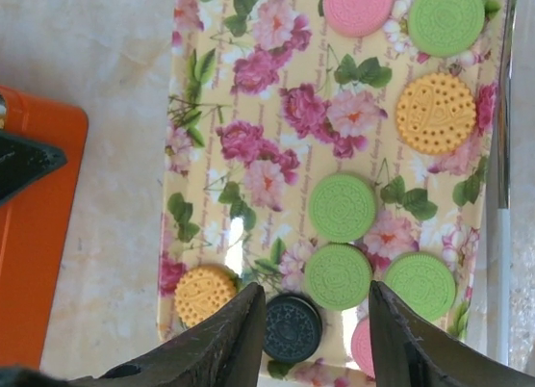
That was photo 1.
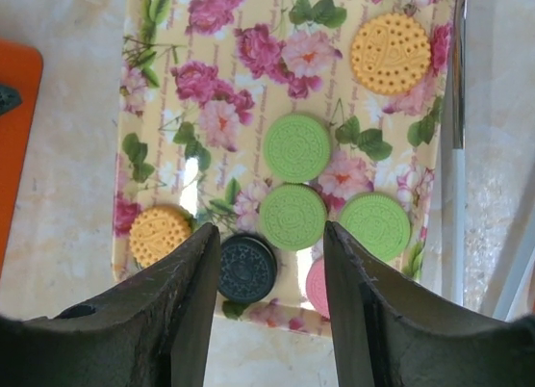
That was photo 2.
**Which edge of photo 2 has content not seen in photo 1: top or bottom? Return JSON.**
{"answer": "bottom"}

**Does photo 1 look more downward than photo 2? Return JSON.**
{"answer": "no"}

